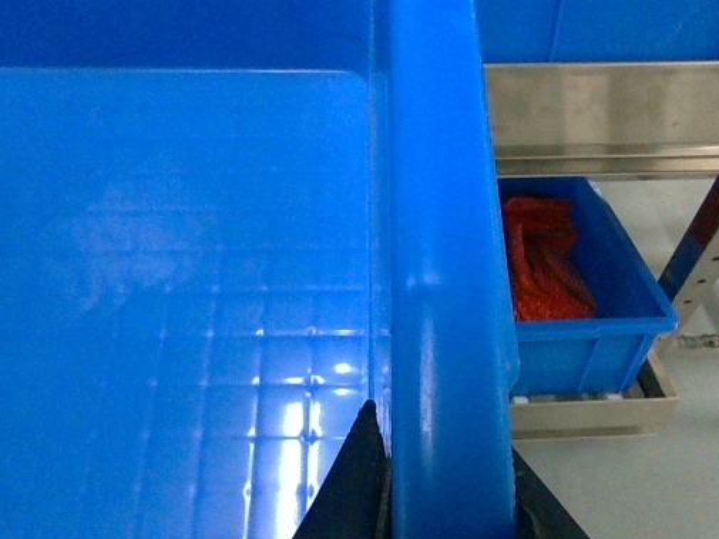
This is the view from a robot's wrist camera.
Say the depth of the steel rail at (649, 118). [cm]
46.6 centimeters.
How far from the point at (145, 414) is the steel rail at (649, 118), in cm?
roughly 44.2 centimeters
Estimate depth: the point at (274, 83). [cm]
Somewhere near 30.3 centimeters.
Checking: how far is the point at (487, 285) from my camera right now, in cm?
Approximately 8.1 centimeters.
